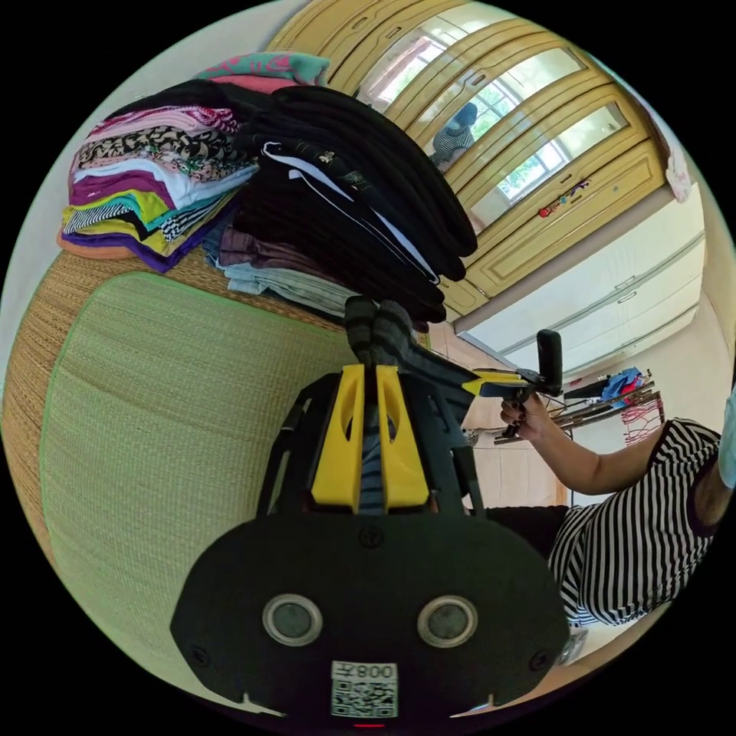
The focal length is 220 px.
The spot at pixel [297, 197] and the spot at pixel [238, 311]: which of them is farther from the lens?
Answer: the spot at pixel [238, 311]
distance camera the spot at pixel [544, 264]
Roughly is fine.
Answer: about 1099 mm
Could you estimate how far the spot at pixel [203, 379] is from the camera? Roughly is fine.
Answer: about 268 mm
